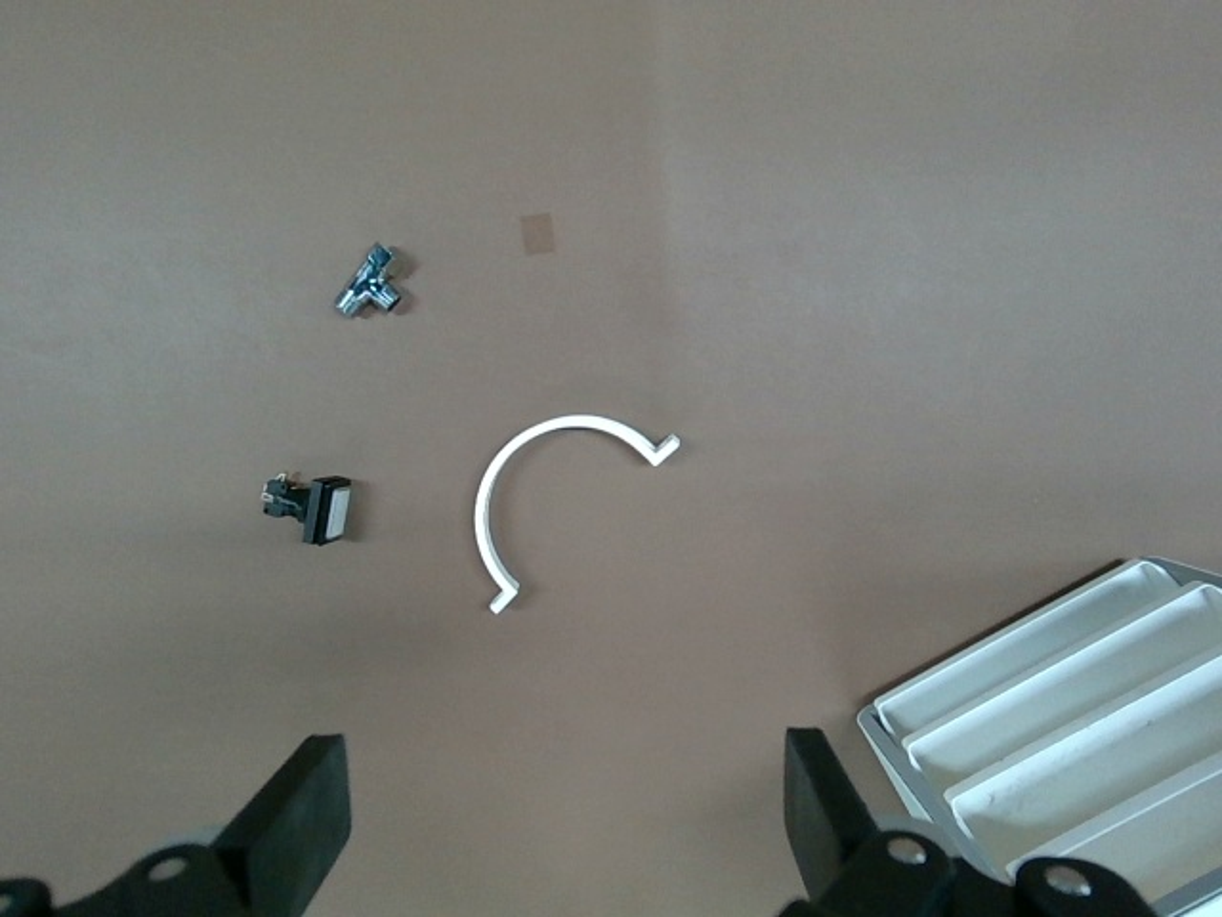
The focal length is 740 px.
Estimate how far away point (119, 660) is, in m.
0.597
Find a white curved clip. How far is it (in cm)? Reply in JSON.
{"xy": [579, 421], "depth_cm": 57.8}
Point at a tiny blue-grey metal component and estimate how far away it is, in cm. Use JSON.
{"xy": [371, 287], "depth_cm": 55.4}
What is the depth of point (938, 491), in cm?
60.0
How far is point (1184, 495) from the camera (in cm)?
60.6
